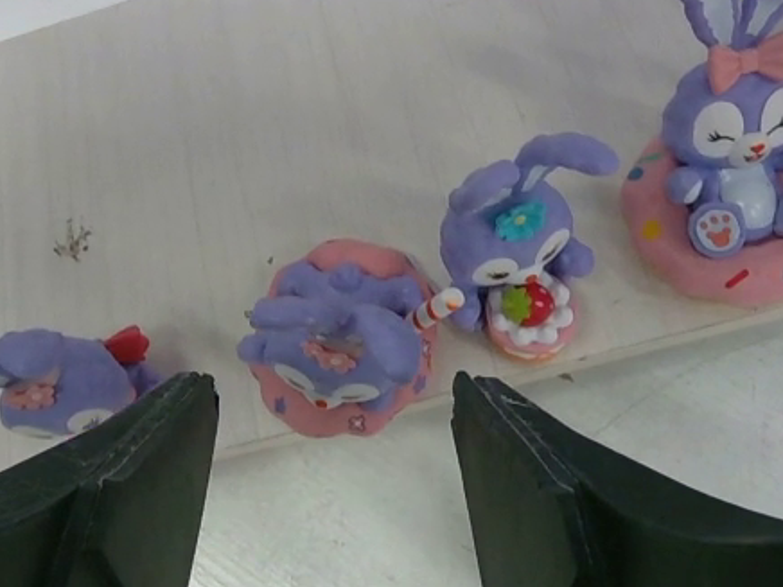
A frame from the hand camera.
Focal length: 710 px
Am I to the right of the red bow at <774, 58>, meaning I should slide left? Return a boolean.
false
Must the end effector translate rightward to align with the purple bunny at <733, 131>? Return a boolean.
true
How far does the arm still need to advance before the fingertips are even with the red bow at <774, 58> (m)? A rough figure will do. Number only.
0.08
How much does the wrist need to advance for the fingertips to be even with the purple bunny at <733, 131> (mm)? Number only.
69
